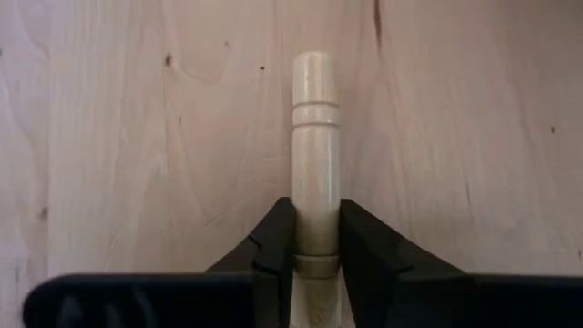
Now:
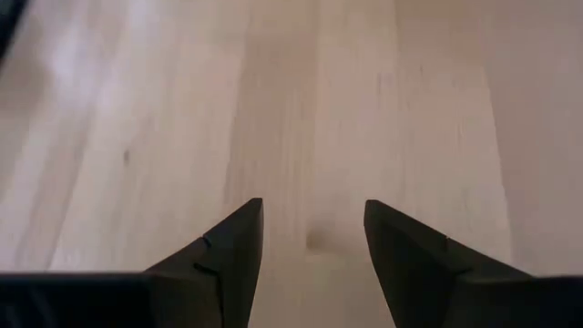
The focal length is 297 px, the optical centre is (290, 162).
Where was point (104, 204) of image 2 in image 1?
out of view
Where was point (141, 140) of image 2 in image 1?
out of view
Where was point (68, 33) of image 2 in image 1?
out of view
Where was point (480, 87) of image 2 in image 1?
out of view
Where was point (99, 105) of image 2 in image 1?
out of view
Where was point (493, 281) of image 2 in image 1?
on the gripper
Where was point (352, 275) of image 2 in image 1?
out of view
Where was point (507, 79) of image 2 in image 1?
out of view
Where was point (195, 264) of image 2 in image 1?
on the gripper
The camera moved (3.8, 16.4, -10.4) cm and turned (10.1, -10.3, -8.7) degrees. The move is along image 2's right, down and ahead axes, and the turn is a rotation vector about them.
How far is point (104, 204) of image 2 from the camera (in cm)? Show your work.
Same point in image 1: out of view, so can't triangulate
Depth ≈ 16.7 cm
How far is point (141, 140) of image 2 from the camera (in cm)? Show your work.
Same point in image 1: out of view, so can't triangulate
Depth ≈ 17.7 cm
